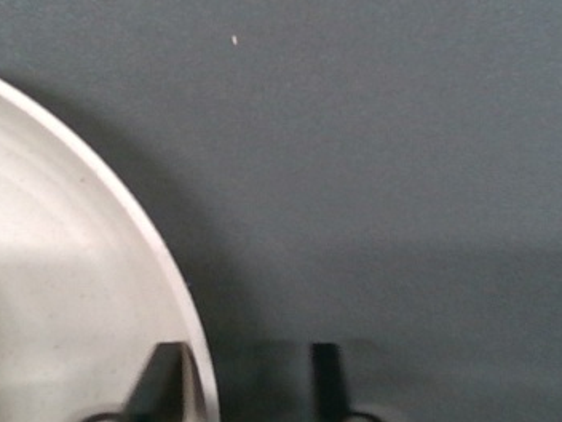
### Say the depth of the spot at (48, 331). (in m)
0.170 m

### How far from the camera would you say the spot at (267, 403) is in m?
0.178 m

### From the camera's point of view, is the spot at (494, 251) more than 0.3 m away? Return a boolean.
false

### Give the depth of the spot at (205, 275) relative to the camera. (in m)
0.173 m

